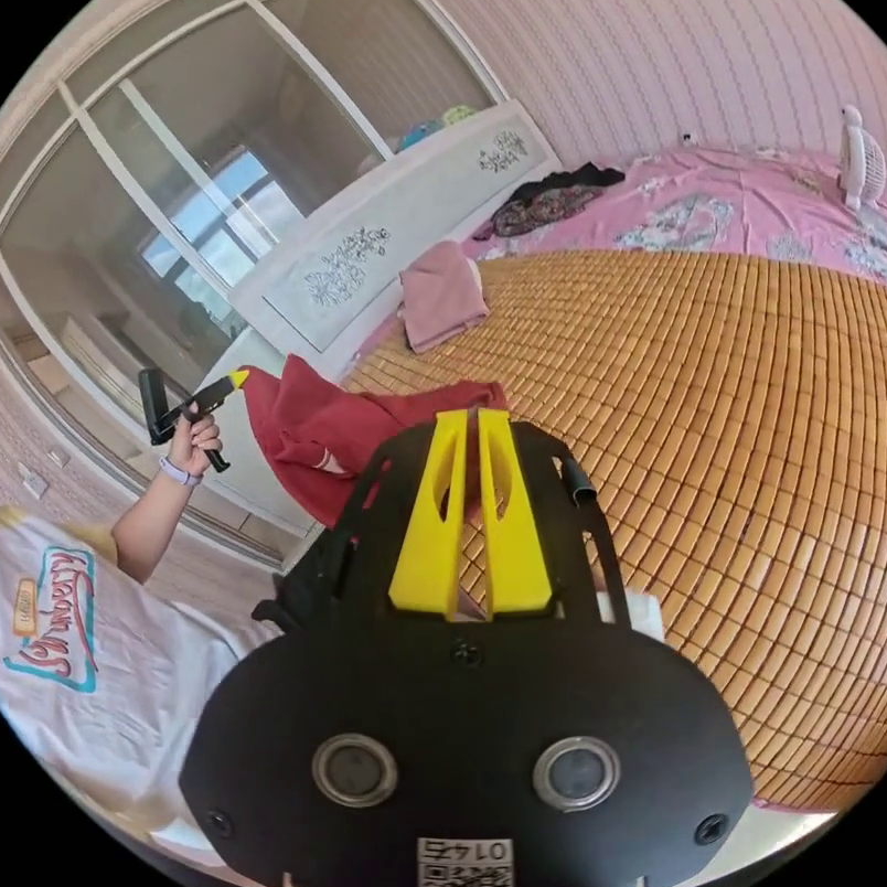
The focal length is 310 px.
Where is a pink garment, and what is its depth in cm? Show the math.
Location: (440, 288)
Edges: (404, 312), (477, 273)
Apparent span = √((477 − 404)² + (312 − 273)²) = 83 px
Actual span ≈ 24.1 cm
Depth = focal length × actual span ÷ apparent span = 310 × 24.1 ÷ 83 = 90.0 cm
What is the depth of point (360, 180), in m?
1.015
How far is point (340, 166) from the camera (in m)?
1.070
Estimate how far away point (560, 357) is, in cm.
57.9
